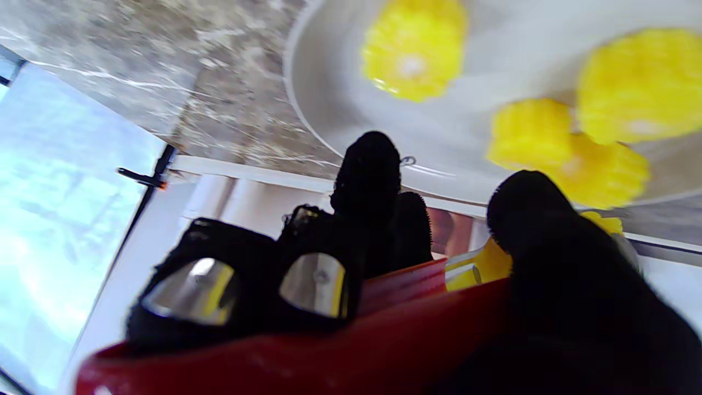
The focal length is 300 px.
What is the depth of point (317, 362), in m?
0.055
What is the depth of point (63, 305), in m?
1.549
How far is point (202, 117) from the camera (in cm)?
40.2
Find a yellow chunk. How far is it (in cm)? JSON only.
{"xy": [639, 89], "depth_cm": 12.6}
